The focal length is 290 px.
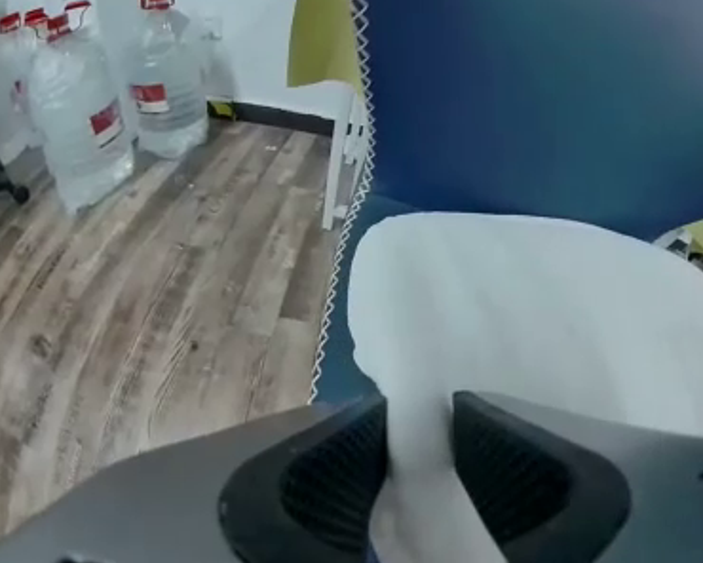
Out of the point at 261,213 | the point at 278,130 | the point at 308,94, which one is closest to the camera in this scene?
the point at 261,213

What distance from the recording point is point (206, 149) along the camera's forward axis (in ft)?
3.53

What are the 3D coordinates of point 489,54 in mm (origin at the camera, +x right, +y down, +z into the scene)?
(86, -153, 142)

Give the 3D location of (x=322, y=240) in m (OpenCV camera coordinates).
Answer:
(-0.090, -0.121, 0.870)

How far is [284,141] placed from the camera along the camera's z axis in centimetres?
114.3

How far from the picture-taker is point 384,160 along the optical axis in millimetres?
241

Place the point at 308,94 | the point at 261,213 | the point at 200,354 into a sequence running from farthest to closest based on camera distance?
the point at 308,94
the point at 261,213
the point at 200,354

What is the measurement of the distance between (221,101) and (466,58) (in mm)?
1365

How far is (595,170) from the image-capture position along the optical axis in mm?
189

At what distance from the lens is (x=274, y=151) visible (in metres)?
1.10

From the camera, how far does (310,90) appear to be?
1.06 m

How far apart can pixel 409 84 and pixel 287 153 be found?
3.423 feet

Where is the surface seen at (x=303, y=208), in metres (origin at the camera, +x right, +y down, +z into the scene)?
(-0.164, -0.237, 0.940)

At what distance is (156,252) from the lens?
0.79 m

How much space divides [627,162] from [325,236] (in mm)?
780

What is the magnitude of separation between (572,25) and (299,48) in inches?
13.81

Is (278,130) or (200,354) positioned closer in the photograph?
(200,354)

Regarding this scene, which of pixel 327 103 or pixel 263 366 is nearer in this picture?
pixel 263 366

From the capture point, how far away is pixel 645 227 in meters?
0.22

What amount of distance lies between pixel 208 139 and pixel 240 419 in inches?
42.26

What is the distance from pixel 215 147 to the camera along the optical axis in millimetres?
1085

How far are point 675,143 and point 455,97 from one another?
218 millimetres

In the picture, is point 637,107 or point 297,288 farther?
point 297,288
